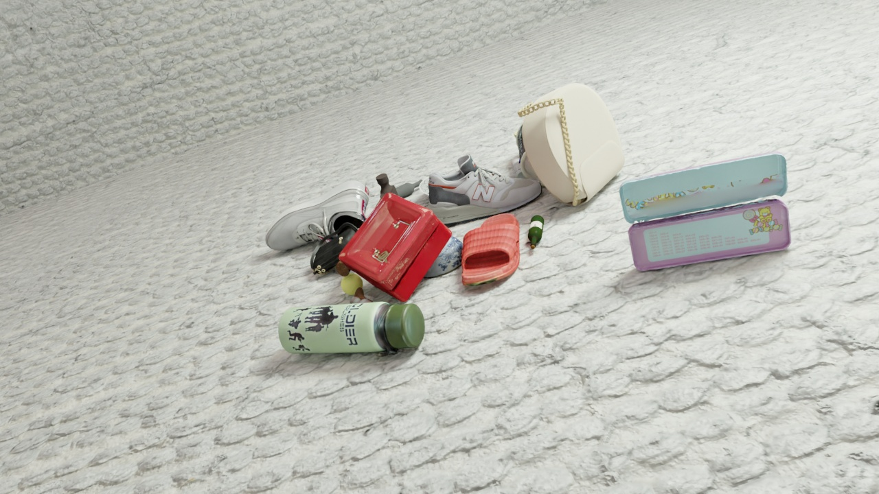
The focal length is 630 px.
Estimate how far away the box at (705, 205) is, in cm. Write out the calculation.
Edge pixels: (622, 211), (787, 185)
Real size parallel to the image plane ≈ 23.3 cm
Size in pixels = √((787 − 622)² + (211 − 185)²) = 167 px
Depth = focal length × real size ÷ size in pixels = 630 × 23.3 ÷ 167 = 87.9 cm
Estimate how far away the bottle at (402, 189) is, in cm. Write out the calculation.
Edge pixels: (379, 183), (420, 182)
Real size parallel to the image plane ≈ 10.1 cm
Size in pixels = √((420 − 379)² + (183 − 182)²) = 41 px
Depth = focal length × real size ÷ size in pixels = 630 × 10.1 ÷ 41 = 155.2 cm
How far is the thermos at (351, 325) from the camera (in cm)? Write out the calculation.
Edge pixels: (277, 329), (425, 326)
Real size parallel to the image plane ≈ 22.7 cm
Size in pixels = √((425 − 277)² + (329 − 326)²) = 148 px
Depth = focal length × real size ÷ size in pixels = 630 × 22.7 ÷ 148 = 96.6 cm
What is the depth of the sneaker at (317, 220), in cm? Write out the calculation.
Edge pixels: (265, 242), (369, 194)
Real size parallel to the image plane ≈ 25.4 cm
Size in pixels = √((369 − 265)² + (242 − 194)²) = 115 px
Depth = focal length × real size ÷ size in pixels = 630 × 25.4 ÷ 115 = 139.1 cm
